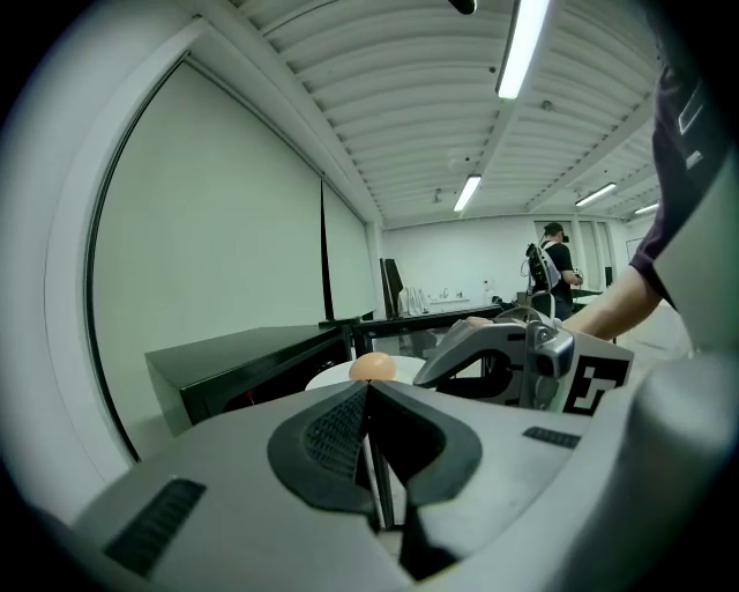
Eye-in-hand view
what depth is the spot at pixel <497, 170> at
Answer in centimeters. 219.2 cm
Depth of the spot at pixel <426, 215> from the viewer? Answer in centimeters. 401.5 cm
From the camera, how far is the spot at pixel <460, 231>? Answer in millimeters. 3930 mm
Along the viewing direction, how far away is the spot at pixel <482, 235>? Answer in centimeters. 378.3 cm
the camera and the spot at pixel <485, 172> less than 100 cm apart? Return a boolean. false
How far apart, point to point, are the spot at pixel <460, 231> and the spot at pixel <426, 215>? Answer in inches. 36.9 in
